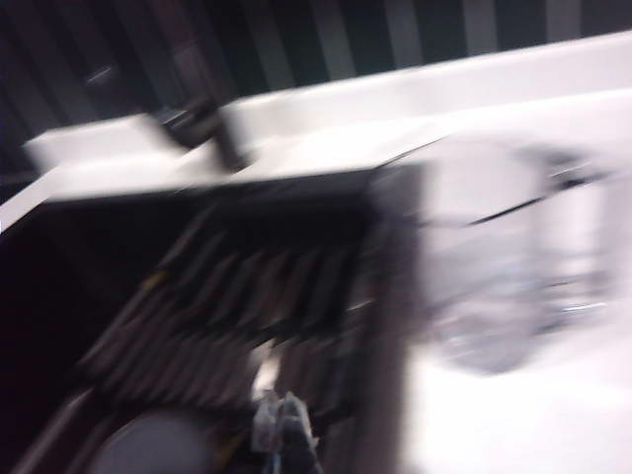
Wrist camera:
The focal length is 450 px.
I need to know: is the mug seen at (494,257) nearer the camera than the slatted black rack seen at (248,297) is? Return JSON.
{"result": true}
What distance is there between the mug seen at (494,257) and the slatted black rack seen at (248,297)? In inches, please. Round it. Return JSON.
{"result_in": 9}
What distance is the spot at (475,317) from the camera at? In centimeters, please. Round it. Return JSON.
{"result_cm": 26}
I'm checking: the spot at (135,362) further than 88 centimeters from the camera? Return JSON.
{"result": false}
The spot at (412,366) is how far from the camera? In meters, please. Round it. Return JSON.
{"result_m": 0.24}
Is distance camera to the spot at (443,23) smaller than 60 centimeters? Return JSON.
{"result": true}
